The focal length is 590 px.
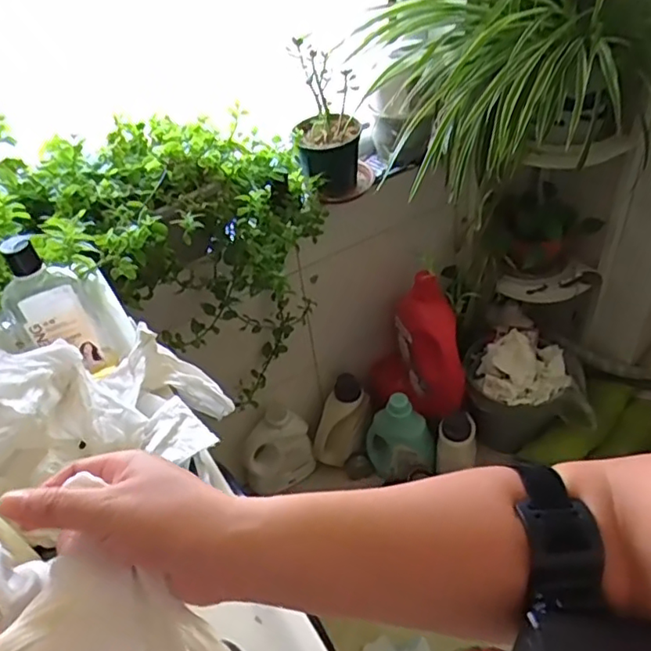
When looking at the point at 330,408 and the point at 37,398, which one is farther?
the point at 330,408

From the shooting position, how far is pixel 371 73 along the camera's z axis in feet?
3.925

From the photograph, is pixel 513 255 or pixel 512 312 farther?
pixel 512 312

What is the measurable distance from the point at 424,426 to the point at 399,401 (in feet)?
0.287

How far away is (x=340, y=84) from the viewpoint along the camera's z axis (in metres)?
1.185

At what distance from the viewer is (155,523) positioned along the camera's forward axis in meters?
0.276

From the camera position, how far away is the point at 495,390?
151.9 cm

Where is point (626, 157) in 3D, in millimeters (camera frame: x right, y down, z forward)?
(715, -399, 1395)

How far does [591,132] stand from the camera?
1.272 meters

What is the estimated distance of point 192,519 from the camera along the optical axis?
27.8 cm

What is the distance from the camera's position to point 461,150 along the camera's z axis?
1137 mm

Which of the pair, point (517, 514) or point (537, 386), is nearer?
point (517, 514)

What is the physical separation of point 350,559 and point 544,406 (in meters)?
1.343

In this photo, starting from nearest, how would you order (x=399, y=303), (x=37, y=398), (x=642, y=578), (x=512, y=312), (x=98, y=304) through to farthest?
1. (x=642, y=578)
2. (x=37, y=398)
3. (x=98, y=304)
4. (x=399, y=303)
5. (x=512, y=312)

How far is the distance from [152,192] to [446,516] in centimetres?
82.5

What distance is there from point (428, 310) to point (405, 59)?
0.548 metres

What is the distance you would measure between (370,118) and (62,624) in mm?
1198

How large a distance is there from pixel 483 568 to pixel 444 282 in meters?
1.450

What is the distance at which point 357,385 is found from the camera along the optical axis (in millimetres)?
1578

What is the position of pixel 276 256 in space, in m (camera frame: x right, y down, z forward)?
(-0.090, -0.128, 1.082)

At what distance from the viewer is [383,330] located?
60.92 inches

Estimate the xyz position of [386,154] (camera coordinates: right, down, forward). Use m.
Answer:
(0.140, -0.395, 1.355)

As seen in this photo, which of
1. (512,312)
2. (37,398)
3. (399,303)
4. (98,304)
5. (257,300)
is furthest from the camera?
(512,312)
